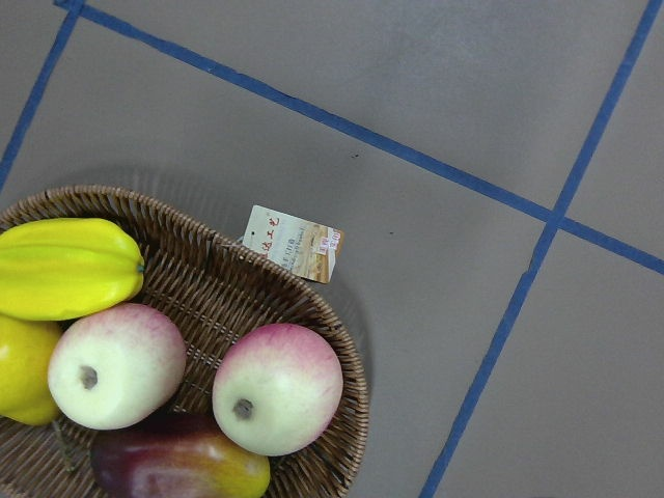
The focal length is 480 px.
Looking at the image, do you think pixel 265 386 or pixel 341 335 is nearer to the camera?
pixel 265 386

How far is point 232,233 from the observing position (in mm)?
367

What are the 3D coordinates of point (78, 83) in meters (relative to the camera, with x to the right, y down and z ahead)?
(-0.194, -0.125, 0.365)

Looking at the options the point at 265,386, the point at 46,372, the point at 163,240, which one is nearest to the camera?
the point at 265,386

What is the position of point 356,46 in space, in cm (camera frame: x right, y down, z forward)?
(1.7, -15.2, 36.2)

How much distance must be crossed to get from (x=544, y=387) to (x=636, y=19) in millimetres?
288

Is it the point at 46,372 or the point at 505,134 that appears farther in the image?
the point at 505,134

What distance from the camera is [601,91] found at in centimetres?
36.1

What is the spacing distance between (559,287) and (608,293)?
38mm

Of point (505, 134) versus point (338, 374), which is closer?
point (338, 374)

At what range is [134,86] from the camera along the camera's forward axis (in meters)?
0.365

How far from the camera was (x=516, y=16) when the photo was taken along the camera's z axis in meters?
0.360

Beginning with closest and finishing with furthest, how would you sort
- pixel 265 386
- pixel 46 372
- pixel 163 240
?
pixel 265 386
pixel 46 372
pixel 163 240

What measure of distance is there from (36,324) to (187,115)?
17.9cm

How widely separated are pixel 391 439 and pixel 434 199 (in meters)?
0.187

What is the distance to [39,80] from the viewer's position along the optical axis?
365 millimetres

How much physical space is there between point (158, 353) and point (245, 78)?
209 millimetres

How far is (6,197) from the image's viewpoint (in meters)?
0.368

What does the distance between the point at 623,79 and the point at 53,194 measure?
0.419 metres

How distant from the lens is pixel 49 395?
0.319 meters

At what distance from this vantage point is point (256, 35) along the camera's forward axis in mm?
363

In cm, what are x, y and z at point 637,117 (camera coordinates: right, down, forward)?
(23.0, -9.8, 36.1)

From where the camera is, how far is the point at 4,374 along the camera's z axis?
29.2cm
